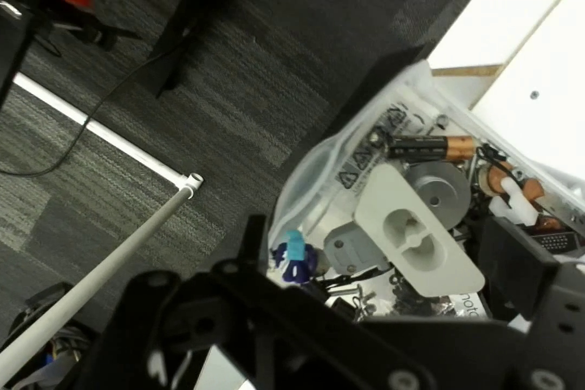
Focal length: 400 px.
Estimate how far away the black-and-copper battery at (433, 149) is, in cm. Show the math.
True span ≈ 4.8 cm
Opposite edges: (388, 149), (475, 149)
Span in the image = 475 - 388 = 87 px
Distance from the camera = focal length · true span / span in the image = 400 · 4.8 / 87 = 22.1 cm
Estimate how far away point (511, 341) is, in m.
0.087
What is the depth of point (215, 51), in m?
1.076
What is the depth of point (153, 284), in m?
0.103
